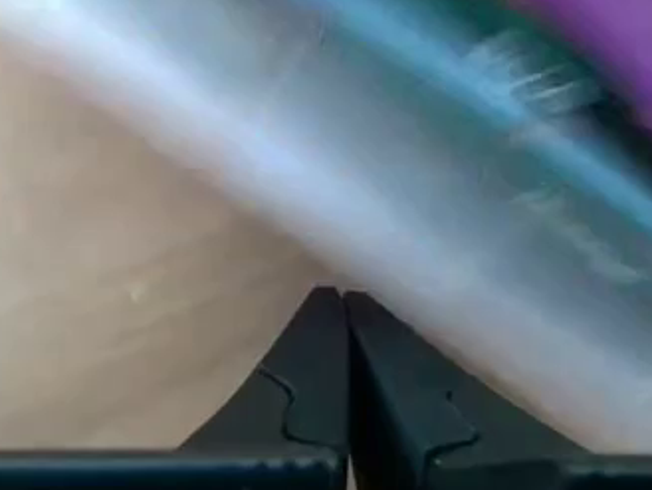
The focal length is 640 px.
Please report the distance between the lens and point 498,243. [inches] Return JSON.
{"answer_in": 4.3}
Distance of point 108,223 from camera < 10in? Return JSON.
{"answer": true}
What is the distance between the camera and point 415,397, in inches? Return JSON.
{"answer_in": 2.8}
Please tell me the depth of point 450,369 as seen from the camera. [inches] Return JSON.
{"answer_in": 3.0}
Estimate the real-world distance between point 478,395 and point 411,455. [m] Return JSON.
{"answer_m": 0.011}
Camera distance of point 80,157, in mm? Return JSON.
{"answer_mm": 101}
